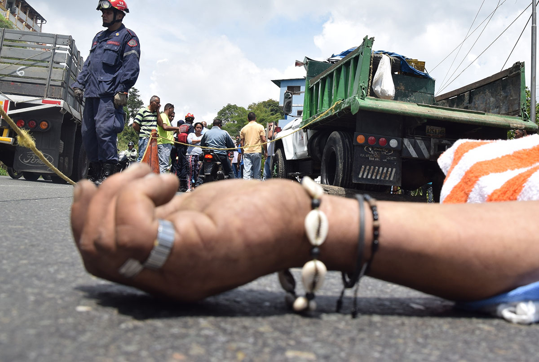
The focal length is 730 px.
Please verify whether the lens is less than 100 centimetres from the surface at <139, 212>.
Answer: Yes
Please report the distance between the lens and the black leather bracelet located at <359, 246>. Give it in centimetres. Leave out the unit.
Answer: 49
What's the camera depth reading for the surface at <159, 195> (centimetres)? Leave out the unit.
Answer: 48
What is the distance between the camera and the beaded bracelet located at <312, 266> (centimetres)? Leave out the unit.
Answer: 49
